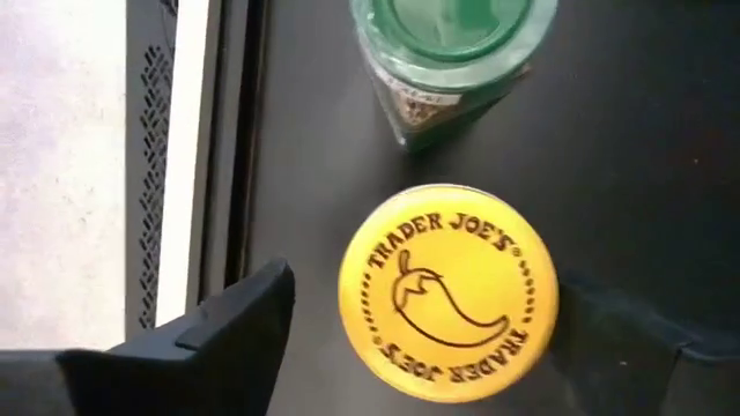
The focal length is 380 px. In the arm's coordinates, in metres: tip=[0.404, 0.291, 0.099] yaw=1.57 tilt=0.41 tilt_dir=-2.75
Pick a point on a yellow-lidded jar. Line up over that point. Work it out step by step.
Yellow-lidded jar: at (449, 292)
Going straight down, the gripper lands at: (407, 277)
Offset right in the image: about 0.011 m
Offset up in the image: about 0.002 m
Image right, in the arm's axes = (cos(yaw), sin(yaw)) = (cos(1.57), sin(1.57)) = (0.001, 1.000)
Image up, in the arm's axes = (-sin(yaw), cos(yaw)) = (-1.000, 0.001)
Move = offset right * image right + offset up * image up = 0.011 * (0.001, 1.000) + 0.002 * (-1.000, 0.001) = (-0.002, 0.011) m
Goal = tip + move = (0.404, 0.291) + (-0.002, 0.011) = (0.402, 0.302) m
Distance to move = sqrt((-0.002)^2 + 0.011^2) = 0.011 m
Lined up already (within 0.02 m)? 0.011 < 0.02, so yes
